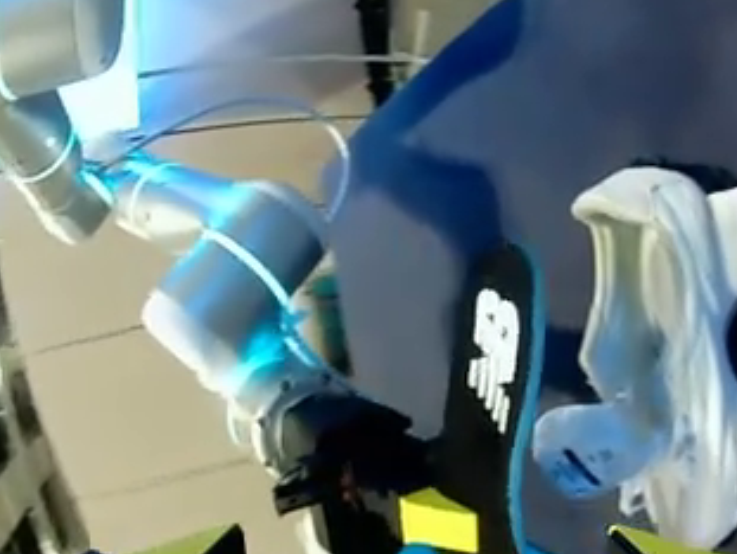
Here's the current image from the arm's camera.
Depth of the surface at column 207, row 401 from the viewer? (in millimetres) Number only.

2224

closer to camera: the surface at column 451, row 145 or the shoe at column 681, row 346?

shoe at column 681, row 346

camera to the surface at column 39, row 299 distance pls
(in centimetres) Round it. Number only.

185

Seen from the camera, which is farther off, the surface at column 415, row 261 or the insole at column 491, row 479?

surface at column 415, row 261

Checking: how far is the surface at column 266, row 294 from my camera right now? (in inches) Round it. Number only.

17

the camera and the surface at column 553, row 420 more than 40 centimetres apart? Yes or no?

no

